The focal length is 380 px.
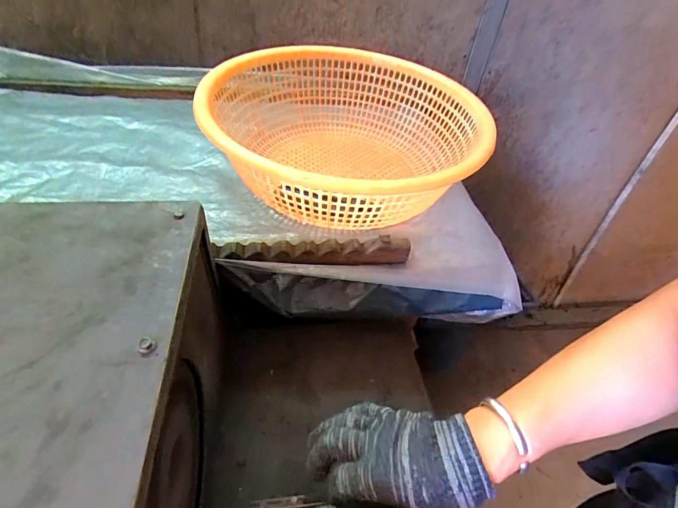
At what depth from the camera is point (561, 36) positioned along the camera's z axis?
0.844 m

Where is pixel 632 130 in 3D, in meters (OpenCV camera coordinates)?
(0.814, -0.343, 1.052)

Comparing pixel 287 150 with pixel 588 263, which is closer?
pixel 287 150

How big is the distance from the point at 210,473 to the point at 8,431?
0.771 ft

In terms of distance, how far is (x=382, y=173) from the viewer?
0.635 m

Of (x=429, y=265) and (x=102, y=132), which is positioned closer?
(x=429, y=265)

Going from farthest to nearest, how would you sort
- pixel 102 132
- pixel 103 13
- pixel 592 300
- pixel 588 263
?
1. pixel 592 300
2. pixel 588 263
3. pixel 103 13
4. pixel 102 132

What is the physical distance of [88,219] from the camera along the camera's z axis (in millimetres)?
348

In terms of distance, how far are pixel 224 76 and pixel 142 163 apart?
18.1 centimetres

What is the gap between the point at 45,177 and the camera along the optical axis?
0.529 m

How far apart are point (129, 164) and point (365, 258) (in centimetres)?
39.2

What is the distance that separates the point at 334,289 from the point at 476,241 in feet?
0.733

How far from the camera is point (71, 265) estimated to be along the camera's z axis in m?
0.302

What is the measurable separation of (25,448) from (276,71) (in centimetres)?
60.5

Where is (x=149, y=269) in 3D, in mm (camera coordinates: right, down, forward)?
(-155, 13, 309)

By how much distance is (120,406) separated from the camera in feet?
0.750

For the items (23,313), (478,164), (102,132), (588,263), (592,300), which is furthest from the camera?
(592,300)

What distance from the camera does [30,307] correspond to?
0.883 feet

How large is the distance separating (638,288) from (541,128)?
3.251 feet

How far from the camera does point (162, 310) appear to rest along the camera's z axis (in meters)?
0.280

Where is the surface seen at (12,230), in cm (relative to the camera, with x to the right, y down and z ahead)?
(-28.1, -2.0, 32.7)

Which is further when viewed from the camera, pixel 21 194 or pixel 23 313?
pixel 21 194

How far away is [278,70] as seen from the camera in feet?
2.108
